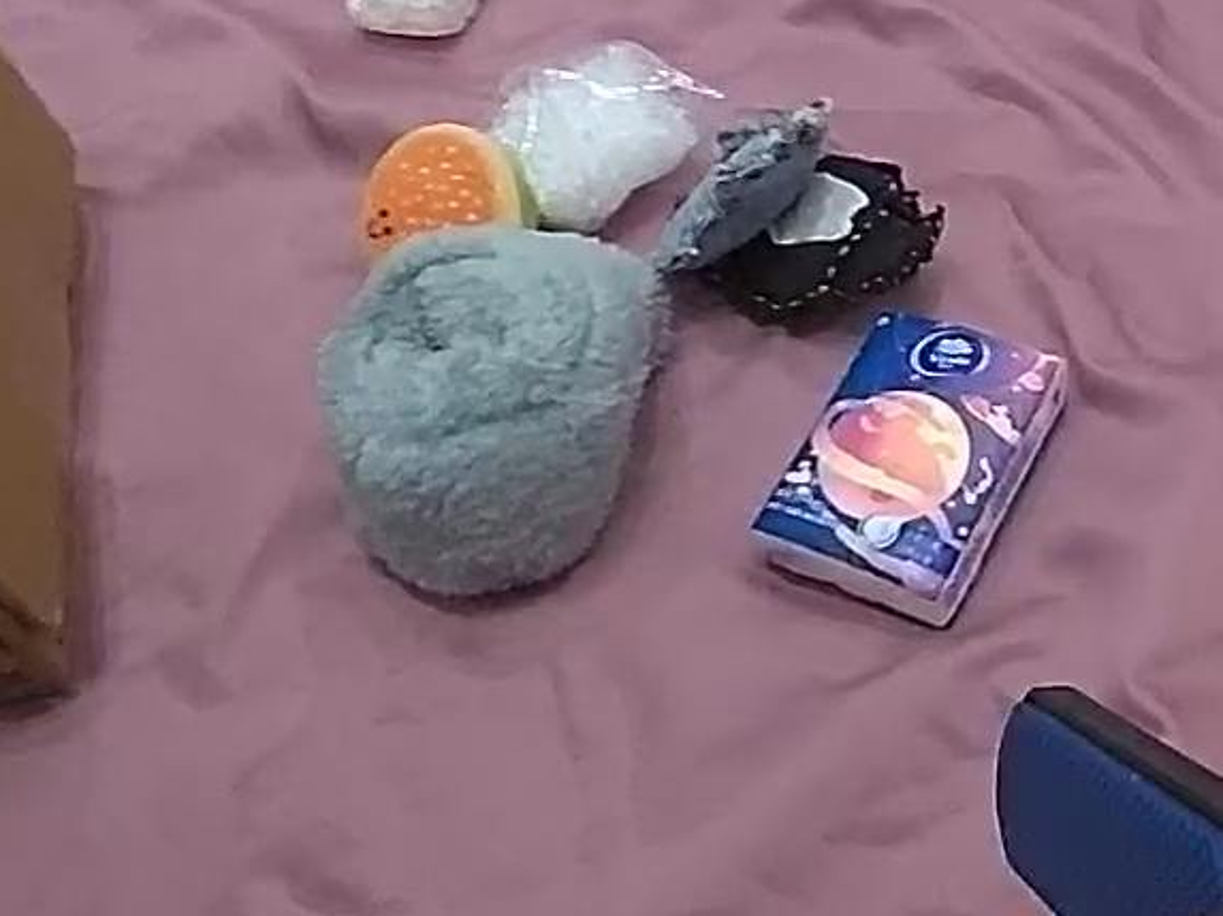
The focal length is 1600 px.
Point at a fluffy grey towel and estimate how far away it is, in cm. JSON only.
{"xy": [491, 361], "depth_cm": 36.7}
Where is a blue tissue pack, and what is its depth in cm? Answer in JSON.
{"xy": [906, 479], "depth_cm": 36.1}
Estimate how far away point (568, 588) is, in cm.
39.2
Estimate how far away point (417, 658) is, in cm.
39.4
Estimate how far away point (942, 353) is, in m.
0.379
